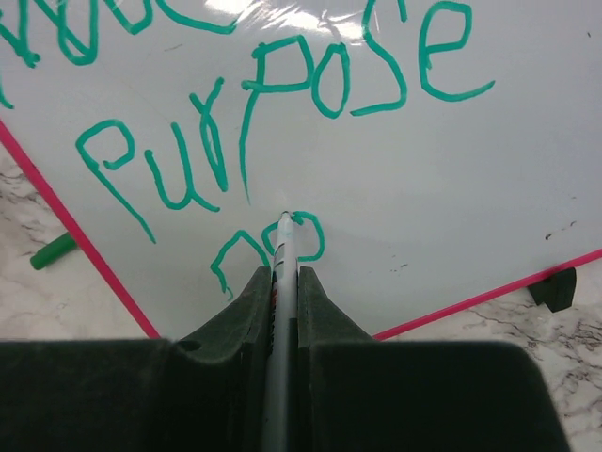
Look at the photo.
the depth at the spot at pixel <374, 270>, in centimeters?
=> About 20.9 centimeters
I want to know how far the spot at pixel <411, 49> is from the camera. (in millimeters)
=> About 161 millimeters
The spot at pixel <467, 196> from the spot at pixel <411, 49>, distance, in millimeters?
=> About 81 millimeters
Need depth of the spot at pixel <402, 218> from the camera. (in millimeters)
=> About 197 millimeters
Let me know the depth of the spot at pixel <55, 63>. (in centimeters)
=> About 14.9 centimeters
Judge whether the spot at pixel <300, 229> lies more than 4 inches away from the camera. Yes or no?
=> Yes
